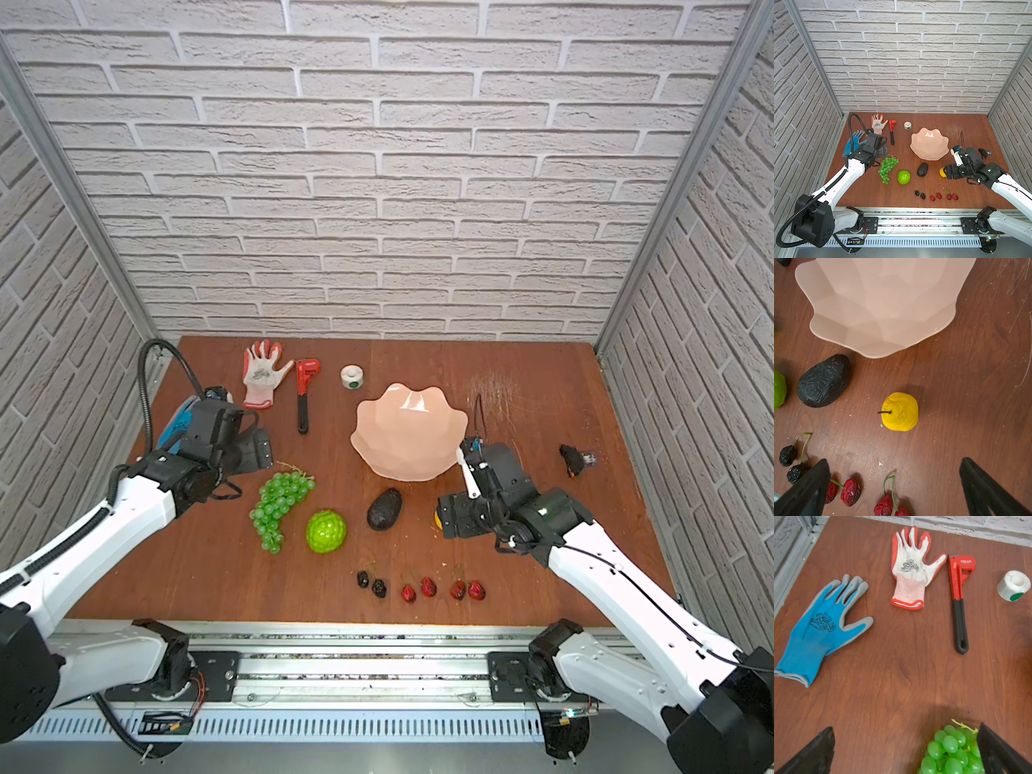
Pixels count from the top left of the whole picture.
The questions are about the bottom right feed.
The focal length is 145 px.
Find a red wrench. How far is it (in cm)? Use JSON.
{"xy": [958, 605], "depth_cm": 29.2}
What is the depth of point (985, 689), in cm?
25.6
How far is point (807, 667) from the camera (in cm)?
24.5
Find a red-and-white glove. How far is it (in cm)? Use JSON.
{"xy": [911, 569], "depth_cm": 32.4}
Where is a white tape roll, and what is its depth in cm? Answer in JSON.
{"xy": [1013, 585], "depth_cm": 29.6}
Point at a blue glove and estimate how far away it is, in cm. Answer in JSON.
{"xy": [820, 628], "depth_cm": 27.2}
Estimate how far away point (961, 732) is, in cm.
19.4
